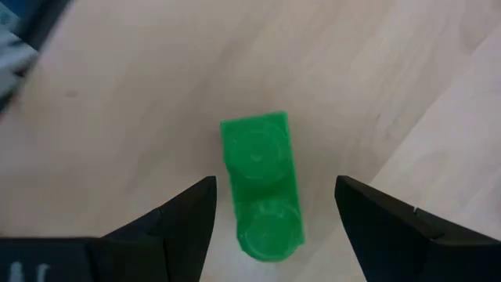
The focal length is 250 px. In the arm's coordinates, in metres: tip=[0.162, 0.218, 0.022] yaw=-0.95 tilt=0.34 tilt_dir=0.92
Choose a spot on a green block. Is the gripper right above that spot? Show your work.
Green block: at (256, 137)
Spot straight below the gripper: (276, 184)
Offset right in the picture ≈ -0.008 m
Offset up in the picture ≈ 0.021 m
Picture right, in the arm's axes = (cos(yaw), sin(yaw)) = (cos(-0.95), sin(-0.95)) = (0.582, -0.813)
Picture up, in the arm's axes = (-sin(yaw), cos(yaw)) = (0.813, 0.582)
Move = offset right × picture right + offset up × picture up = -0.008 × (0.582, -0.813) + 0.021 × (0.813, 0.582) = (0.012, 0.019) m
Target = tip + move = (0.162, 0.218) + (0.012, 0.019) = (0.174, 0.237) m
Distance to move = √(0.012² + 0.019²) = 0.022 m
Lined up (within 0.02 m)? 0.022 ≥ 0.02, so no
